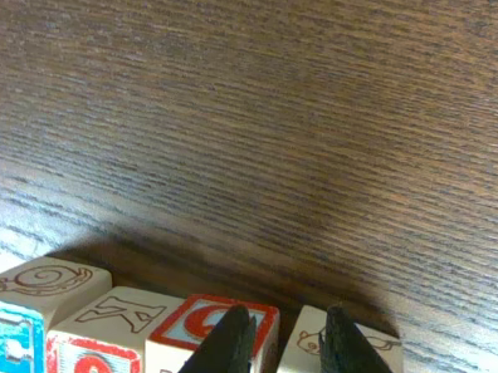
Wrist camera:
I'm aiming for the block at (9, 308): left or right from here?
Looks like left.
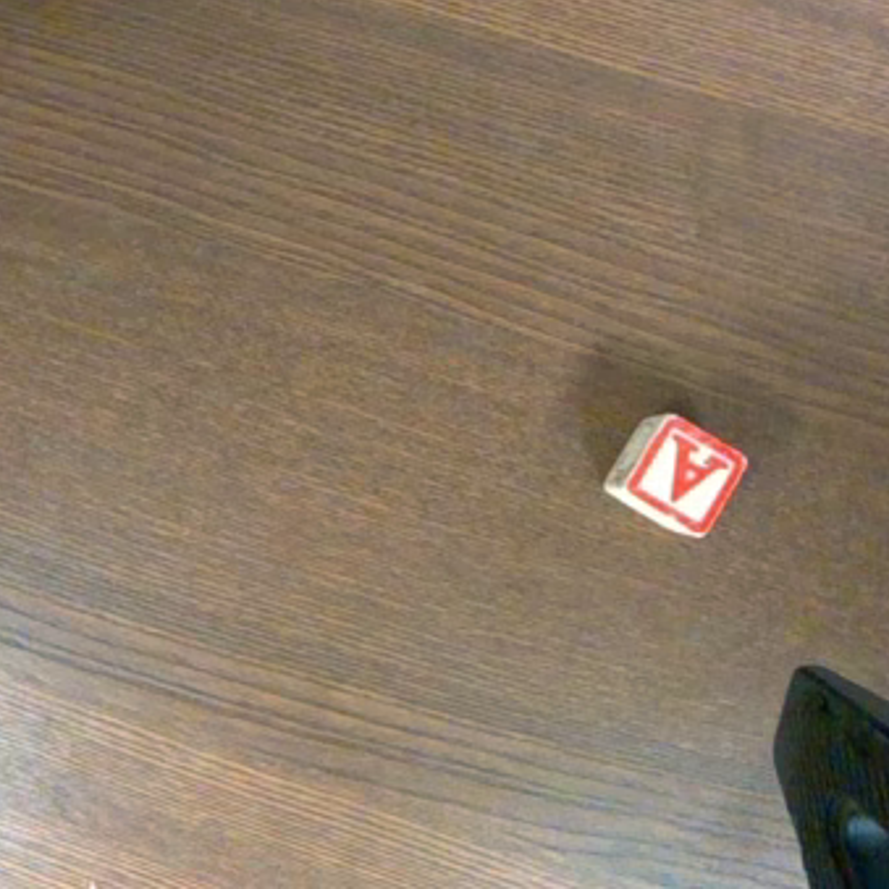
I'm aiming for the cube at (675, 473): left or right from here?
Looks like right.
